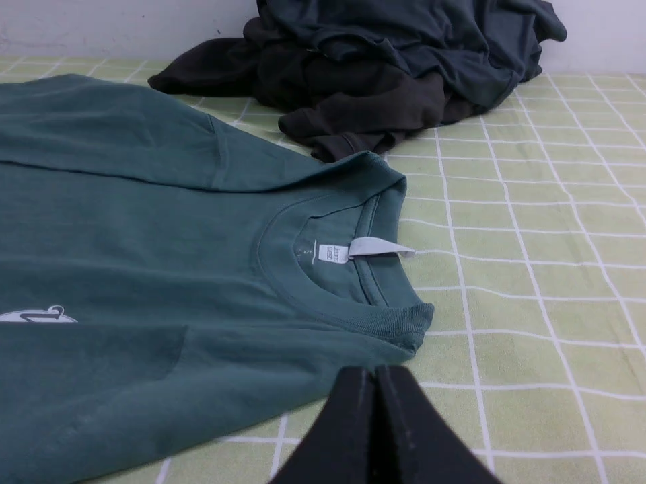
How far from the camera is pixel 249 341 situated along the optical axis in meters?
0.319

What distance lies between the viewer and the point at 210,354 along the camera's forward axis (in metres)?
0.321

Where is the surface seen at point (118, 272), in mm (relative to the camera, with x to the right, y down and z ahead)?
(-116, 18, 356)

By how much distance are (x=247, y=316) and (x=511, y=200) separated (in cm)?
22.9

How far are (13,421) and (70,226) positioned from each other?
15.1 centimetres

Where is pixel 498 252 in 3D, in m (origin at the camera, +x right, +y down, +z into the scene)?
(0.117, 0.007, 0.402)

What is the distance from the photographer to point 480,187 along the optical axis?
0.474 metres

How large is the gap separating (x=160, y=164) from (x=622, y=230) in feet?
1.114

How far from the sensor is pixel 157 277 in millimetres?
356

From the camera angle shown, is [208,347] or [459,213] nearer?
[208,347]

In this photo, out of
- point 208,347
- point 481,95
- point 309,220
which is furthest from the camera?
point 481,95

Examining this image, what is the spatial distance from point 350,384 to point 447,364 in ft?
0.748

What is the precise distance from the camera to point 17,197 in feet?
1.419

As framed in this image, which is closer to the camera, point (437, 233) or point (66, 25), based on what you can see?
point (437, 233)

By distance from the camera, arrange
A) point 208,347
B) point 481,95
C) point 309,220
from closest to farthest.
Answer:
point 208,347 → point 309,220 → point 481,95

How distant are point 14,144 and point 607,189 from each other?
1.470 feet

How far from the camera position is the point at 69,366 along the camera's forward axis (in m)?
0.310

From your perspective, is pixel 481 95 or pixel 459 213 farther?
pixel 481 95

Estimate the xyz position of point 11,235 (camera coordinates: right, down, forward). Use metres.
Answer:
(-0.197, -0.004, 0.401)

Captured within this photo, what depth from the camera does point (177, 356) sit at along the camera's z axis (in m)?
0.322

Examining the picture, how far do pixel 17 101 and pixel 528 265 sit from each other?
428mm

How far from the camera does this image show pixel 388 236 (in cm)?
40.8

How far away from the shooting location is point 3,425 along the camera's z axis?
0.288m
